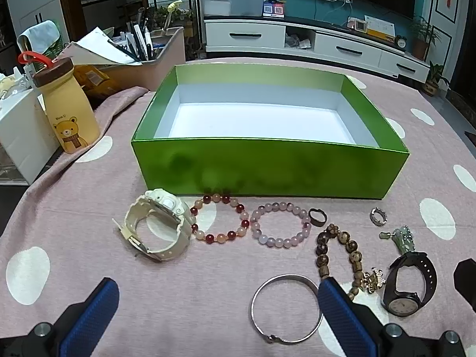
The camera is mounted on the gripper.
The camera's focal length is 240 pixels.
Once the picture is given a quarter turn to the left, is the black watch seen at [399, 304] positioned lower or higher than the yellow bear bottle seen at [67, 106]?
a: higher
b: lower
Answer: a
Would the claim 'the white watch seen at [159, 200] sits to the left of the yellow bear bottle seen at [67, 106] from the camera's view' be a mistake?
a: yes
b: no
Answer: a
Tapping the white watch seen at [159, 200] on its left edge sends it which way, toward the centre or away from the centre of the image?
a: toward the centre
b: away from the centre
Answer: a
